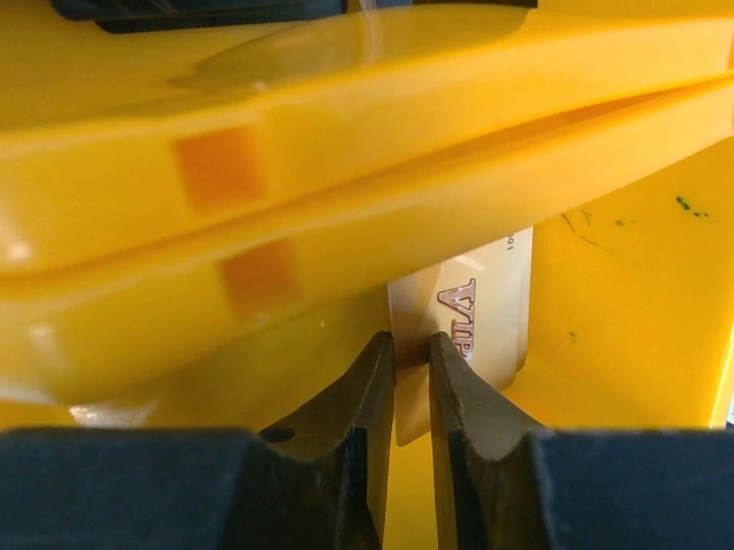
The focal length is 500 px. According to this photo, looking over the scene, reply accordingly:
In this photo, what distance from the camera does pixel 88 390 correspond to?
54 millimetres

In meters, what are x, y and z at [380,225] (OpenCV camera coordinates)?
(0.002, -0.006, 0.063)

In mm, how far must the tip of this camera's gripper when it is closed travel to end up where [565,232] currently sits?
66

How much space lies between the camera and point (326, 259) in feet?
0.202

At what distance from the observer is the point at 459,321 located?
164 mm

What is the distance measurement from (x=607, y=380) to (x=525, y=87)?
0.136 metres

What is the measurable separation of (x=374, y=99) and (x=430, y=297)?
3.94 inches

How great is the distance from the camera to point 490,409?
0.085 metres

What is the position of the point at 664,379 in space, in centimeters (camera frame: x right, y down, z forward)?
(9.3, 3.3, 14.6)

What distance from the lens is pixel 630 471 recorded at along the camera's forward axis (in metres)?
0.031

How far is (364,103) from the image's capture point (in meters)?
0.057

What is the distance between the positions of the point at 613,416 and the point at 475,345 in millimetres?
54

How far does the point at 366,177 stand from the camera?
0.207 feet

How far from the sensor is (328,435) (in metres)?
0.073

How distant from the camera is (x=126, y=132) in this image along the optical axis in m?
0.048

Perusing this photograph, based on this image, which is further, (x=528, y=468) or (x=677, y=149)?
(x=677, y=149)

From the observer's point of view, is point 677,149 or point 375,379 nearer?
point 677,149

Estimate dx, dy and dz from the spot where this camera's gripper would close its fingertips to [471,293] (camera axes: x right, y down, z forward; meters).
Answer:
(0.022, -0.014, 0.016)

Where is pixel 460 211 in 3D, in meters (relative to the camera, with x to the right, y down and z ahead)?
(0.013, -0.009, 0.067)

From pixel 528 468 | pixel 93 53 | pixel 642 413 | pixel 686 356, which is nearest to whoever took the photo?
pixel 528 468

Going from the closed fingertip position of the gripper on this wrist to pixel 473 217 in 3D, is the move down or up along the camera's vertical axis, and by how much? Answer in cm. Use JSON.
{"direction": "up", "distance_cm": 2.8}

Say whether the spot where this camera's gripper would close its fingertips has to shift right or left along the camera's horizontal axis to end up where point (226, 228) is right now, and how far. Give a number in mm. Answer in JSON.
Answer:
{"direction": "left", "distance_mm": 29}

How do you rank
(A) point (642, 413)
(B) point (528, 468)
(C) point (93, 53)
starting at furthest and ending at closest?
(A) point (642, 413) → (C) point (93, 53) → (B) point (528, 468)

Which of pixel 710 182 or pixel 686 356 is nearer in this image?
pixel 710 182
